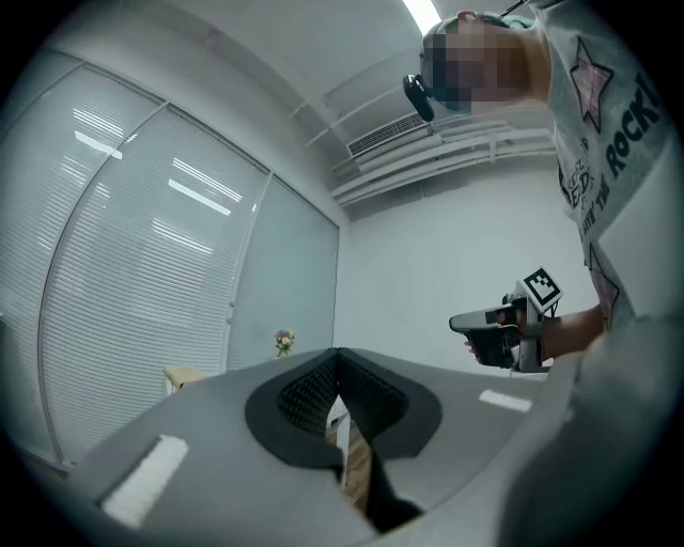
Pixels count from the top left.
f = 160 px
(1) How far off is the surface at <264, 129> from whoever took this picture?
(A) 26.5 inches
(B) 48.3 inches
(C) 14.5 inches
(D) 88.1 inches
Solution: B
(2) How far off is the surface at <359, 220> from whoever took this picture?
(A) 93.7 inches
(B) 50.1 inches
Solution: A
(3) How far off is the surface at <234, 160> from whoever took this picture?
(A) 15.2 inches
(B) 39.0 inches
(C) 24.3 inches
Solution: B
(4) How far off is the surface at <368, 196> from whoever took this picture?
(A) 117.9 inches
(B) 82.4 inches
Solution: B
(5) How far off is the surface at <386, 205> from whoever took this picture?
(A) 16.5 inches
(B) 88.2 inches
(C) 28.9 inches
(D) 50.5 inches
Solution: B
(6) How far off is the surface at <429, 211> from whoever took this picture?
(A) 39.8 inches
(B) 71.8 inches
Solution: B
